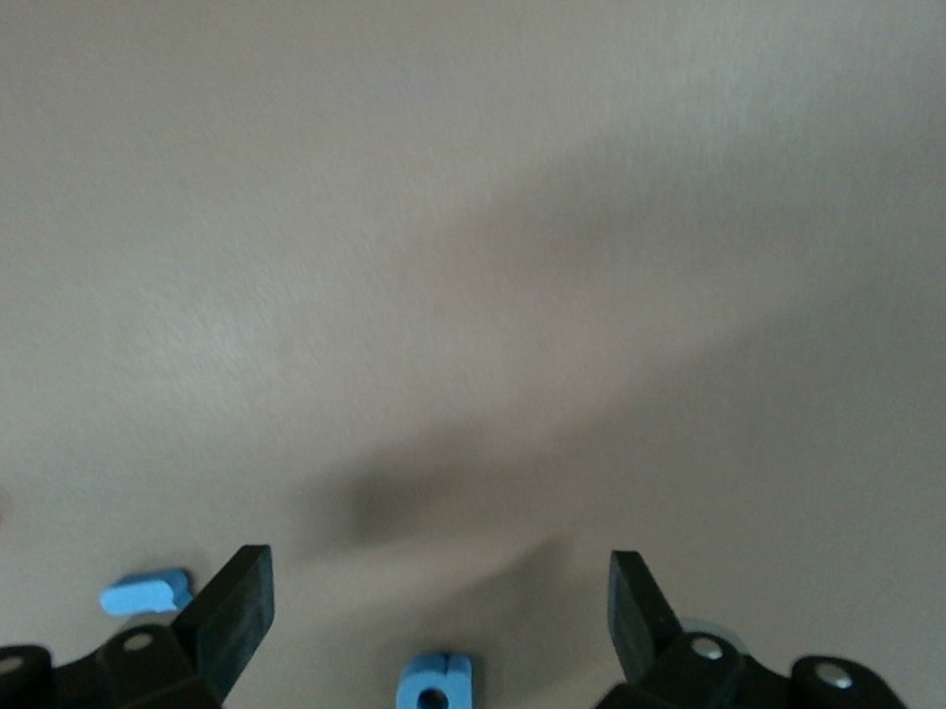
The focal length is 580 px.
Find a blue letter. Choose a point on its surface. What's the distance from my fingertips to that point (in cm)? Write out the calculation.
Where the fingertips would meet: pixel (441, 577), depth ≈ 16.4 cm
Blue letter: pixel (435, 678), depth ≈ 18.0 cm
Forward = object depth - fingertip depth = 18.0 - 16.4 = 1.6 cm
Right of the fingertips ≈ -0.3 cm
Down from the fingertips ≈ 3.9 cm
Straight-line distance = sqrt(forward^2 + right^2 + down^2) = sqrt(1.6^2 + (-0.3)^2 + 3.9^2) = 4.2 cm
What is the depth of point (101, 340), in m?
0.17
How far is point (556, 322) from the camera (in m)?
0.17
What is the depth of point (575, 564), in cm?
18.1
